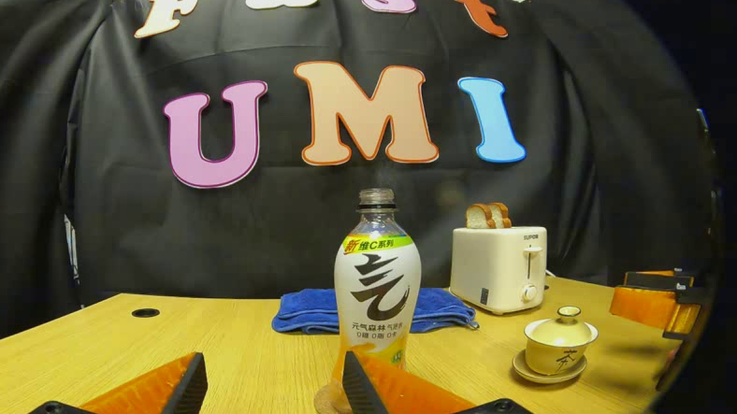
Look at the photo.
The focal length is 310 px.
Based on this photo, what's the distance between the surface at (252,190) and the surface at (172,325), in inches?
Answer: about 17.3 inches
Compared to the surface at (172,325), how much farther from the lens is the surface at (252,190), in inches?
Answer: about 13.4 inches
Tell me the distance from the viewpoint to the surface at (345,93). Give it in inches.
Answer: about 29.4 inches
For this image, determine the depth of the surface at (472,364). Give it in inches.
Answer: about 12.1 inches
Distance of the surface at (205,138) from the lens, in inches?
Answer: about 28.1 inches
